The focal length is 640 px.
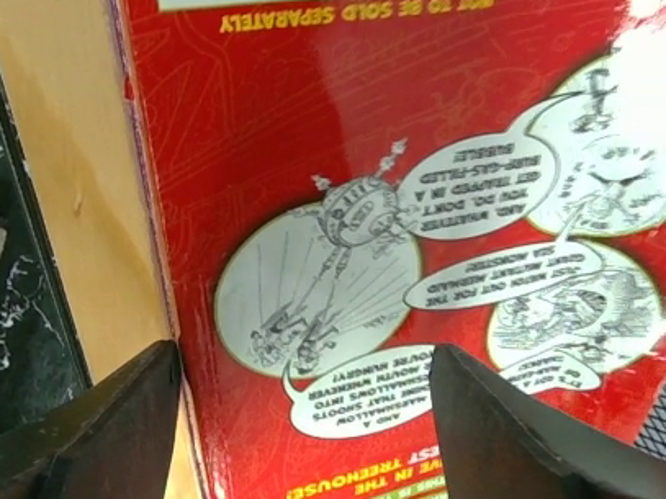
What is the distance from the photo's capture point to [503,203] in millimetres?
140

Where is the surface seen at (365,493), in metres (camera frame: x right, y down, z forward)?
(0.009, 0.069, 0.180)

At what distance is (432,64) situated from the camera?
0.12 m

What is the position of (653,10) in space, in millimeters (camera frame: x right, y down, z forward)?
(62, -46, 126)

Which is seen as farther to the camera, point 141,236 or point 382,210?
point 141,236

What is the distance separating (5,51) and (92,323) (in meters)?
0.07

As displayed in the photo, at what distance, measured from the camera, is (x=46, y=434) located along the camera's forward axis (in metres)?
0.09

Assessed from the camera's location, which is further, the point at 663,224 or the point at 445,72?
the point at 663,224

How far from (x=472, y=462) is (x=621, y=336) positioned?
88 millimetres

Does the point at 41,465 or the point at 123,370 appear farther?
the point at 123,370

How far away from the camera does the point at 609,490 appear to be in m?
0.06

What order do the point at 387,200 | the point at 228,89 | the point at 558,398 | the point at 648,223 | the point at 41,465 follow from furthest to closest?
1. the point at 558,398
2. the point at 648,223
3. the point at 387,200
4. the point at 228,89
5. the point at 41,465

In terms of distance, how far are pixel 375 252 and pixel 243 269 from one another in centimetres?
2.8

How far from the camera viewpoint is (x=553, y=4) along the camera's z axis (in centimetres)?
11.9

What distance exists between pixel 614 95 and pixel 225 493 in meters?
0.13

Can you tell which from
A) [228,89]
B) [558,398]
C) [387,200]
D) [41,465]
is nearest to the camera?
[41,465]

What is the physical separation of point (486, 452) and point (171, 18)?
3.29 inches

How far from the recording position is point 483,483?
0.10m

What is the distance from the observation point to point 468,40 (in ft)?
0.39

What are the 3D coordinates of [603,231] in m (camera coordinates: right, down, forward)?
(0.064, -0.004, 0.154)

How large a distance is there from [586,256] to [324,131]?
7.8 centimetres

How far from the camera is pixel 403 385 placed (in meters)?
0.16

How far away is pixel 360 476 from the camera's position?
0.18 meters
